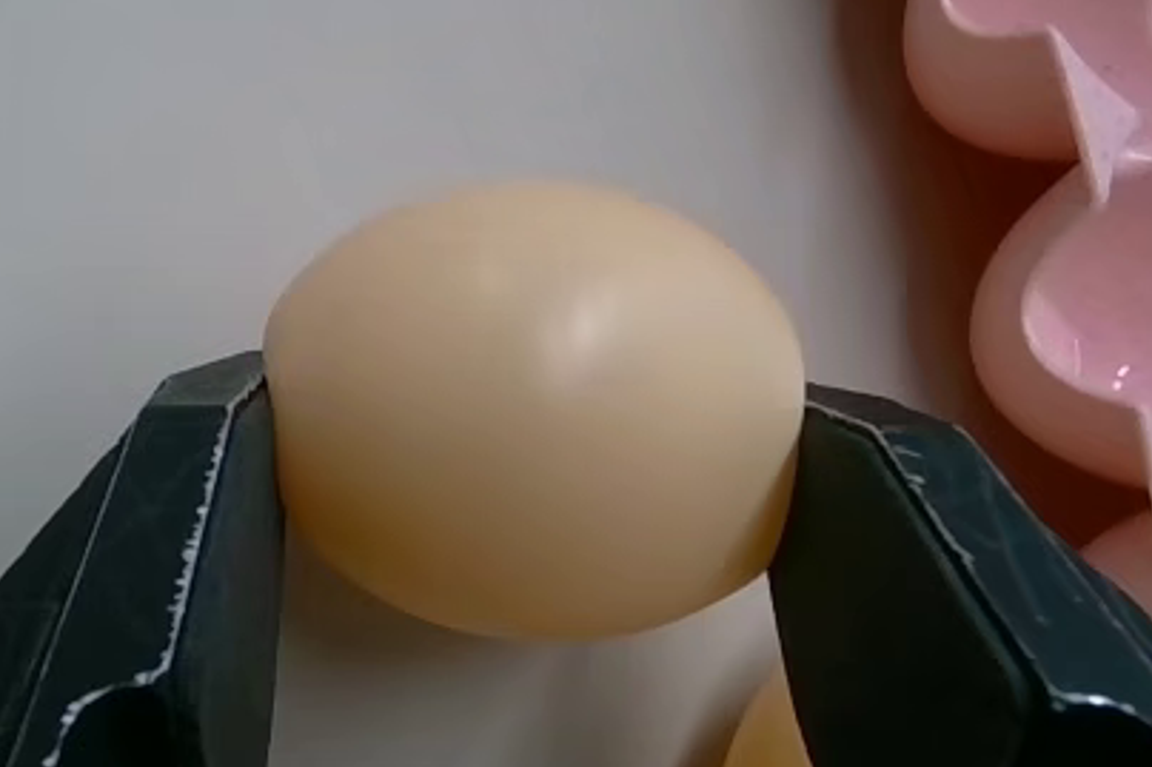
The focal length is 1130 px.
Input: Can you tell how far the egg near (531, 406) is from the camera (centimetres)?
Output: About 8 centimetres
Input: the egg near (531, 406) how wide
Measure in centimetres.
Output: About 4 centimetres
